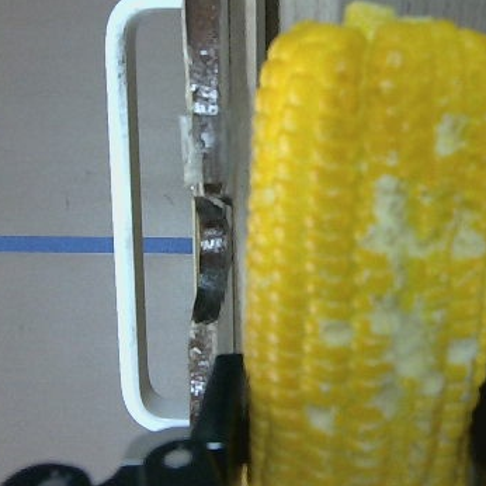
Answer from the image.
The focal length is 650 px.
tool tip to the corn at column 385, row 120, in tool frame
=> About 4 millimetres to the right, 68 millimetres up and 32 millimetres back.
